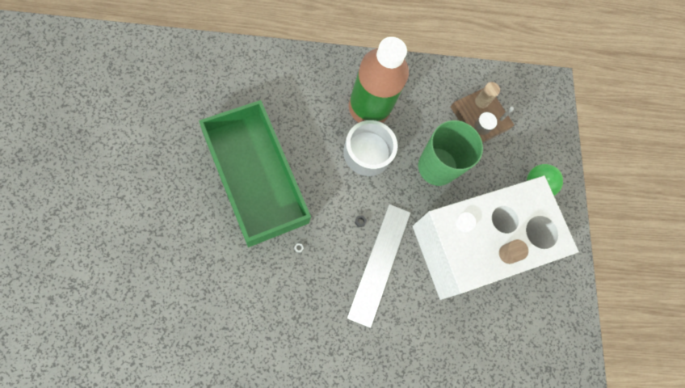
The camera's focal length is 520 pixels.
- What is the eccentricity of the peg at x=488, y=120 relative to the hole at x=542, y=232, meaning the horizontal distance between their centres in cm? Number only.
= 15.7
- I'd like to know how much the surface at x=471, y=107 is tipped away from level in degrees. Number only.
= 0
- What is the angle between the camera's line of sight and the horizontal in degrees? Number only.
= 72
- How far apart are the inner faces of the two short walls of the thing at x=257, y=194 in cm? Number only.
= 15.0
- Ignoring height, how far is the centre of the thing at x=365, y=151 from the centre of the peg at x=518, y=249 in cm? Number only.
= 20.0
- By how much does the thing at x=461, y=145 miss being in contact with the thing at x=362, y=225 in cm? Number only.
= 9.5
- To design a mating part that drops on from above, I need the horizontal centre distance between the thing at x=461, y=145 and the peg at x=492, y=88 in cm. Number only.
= 11.0
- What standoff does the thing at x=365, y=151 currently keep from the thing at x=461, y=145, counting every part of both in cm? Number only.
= 3.3
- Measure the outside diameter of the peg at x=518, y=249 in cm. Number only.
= 2.3
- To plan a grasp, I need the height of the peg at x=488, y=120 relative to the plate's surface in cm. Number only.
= 1.8
